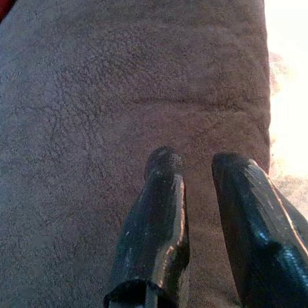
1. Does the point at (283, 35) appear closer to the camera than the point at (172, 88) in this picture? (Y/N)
N
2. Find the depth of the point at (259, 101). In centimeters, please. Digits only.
16
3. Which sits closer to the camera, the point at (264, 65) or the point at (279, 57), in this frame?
point at (264, 65)
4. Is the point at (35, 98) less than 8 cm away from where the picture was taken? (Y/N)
N
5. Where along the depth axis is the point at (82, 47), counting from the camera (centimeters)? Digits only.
16
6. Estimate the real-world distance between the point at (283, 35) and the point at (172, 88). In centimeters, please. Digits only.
85
